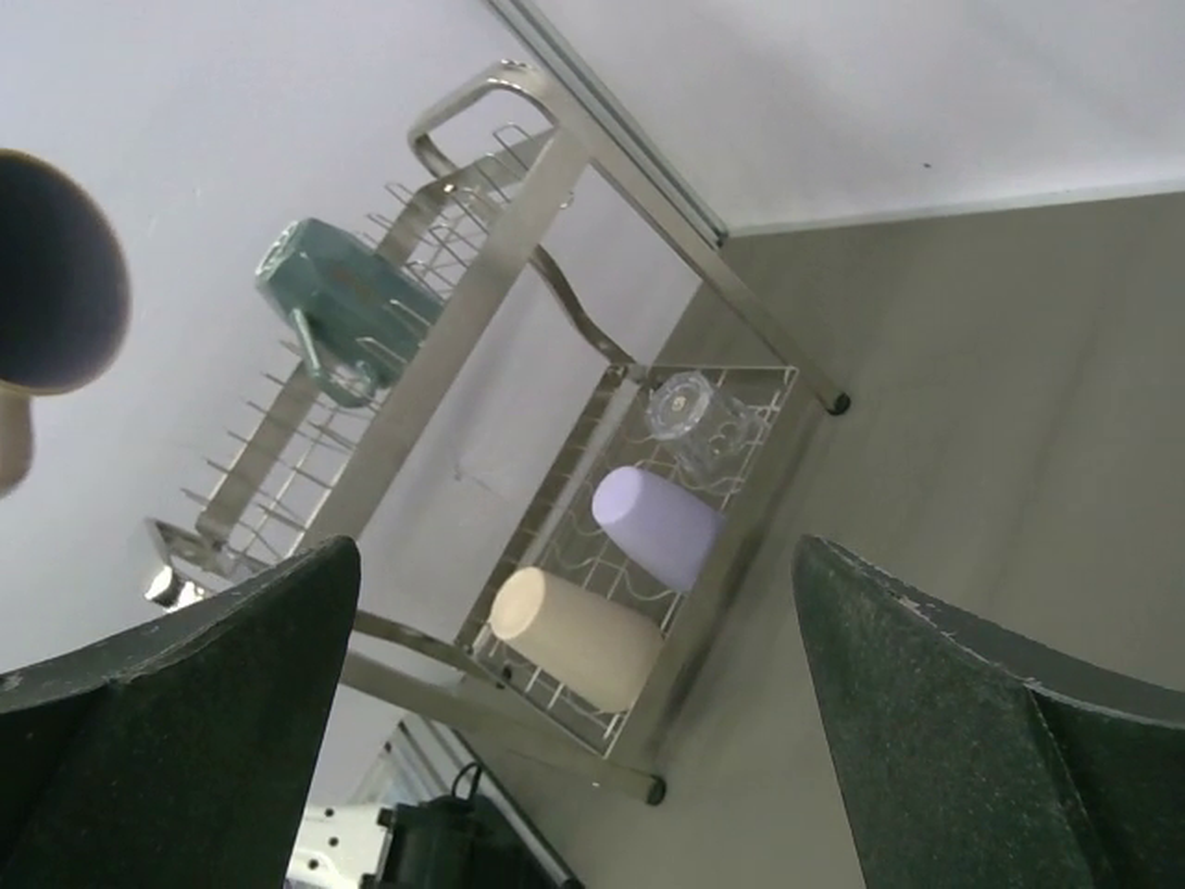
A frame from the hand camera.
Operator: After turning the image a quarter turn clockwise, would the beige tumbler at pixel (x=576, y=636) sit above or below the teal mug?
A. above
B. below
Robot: B
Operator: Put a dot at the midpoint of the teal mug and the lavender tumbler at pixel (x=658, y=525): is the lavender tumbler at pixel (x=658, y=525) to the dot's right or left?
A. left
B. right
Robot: B
